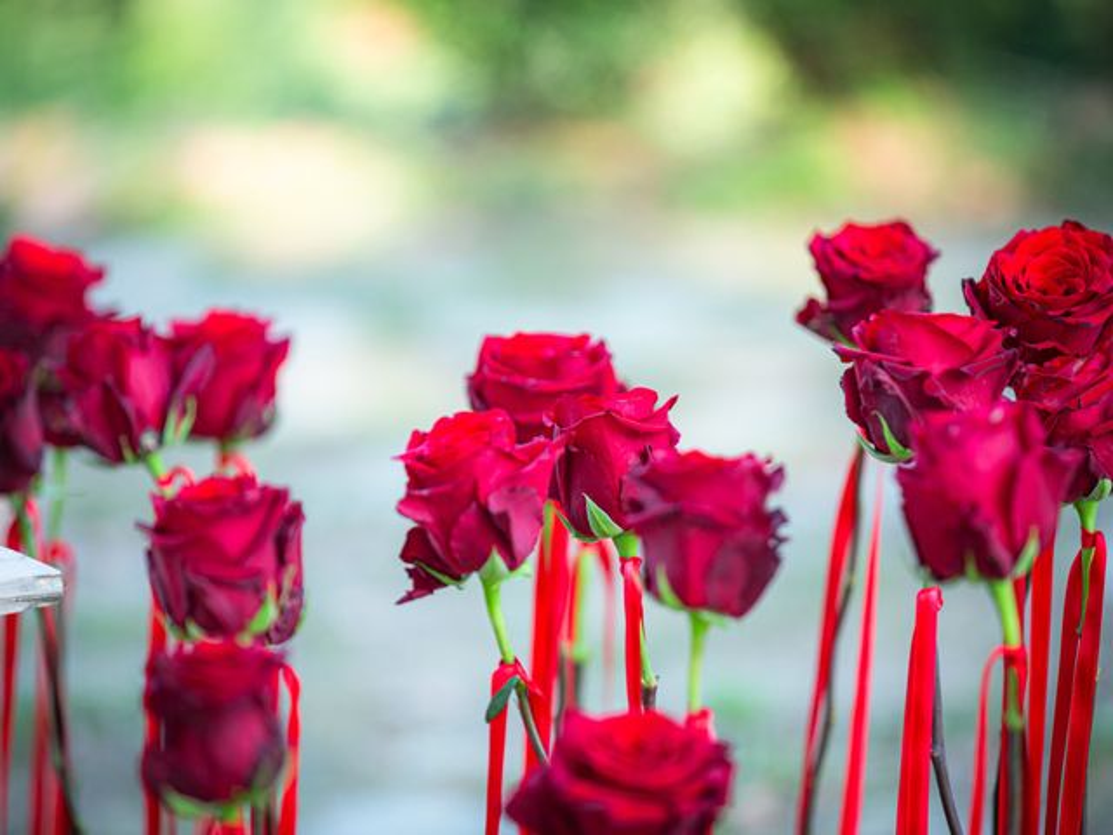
Tell which is farther away: the red ribbon at (828, 628) or the rose bud at (470, 498). Format: JSON
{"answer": "red ribbon"}

Let me know the depth of the green stem at (696, 660). Use cm. Format: JSON
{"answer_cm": 79.0}

Need depth of the red ribbon streamer at (633, 630) from the camera. Use cm. Format: JSON
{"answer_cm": 84.3}

Pixel (985, 564) or pixel (150, 432): which one is nearer the camera? Format: JSON
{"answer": "pixel (985, 564)"}

What's the depth of pixel (505, 561) in this frame in cm? Format: JSON
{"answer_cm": 84.4}

i need the depth for pixel (879, 334)
Use cm. Format: JSON
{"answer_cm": 87.4}

The red ribbon at (828, 628) and the green stem at (696, 660): distance in cm? Format: JSON
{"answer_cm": 26.0}

I'm wondering how far the rose bud at (470, 498) is from the red ribbon streamer at (633, 630). Use cm. Format: JSON
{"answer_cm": 7.8}

